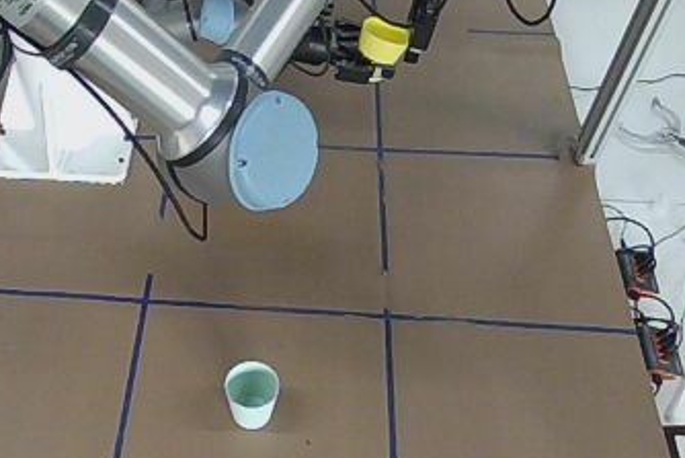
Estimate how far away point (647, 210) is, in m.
1.51
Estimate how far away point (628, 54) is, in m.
1.24
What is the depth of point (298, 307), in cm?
125.1
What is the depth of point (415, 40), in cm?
107.6
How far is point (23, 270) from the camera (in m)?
1.30
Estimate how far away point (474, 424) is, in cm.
112.7
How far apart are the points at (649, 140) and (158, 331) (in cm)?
117.1
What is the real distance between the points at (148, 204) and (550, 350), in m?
0.73
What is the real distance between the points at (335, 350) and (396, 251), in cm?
23.8
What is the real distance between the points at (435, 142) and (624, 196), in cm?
41.8
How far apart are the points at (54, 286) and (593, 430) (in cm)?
87.7
